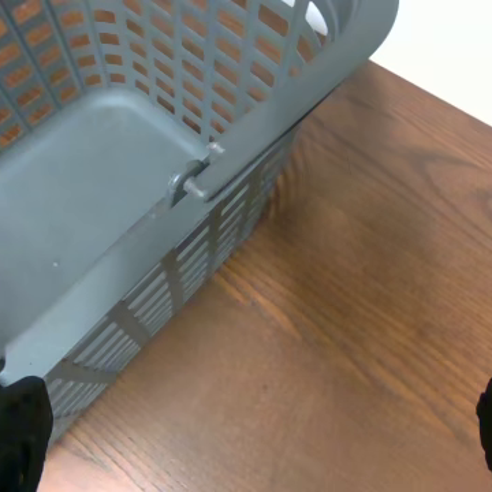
* **the grey basket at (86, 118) along-axis offset from the fingertips:** 402 mm
* **left/right shift for the grey basket:** Left: 184 mm
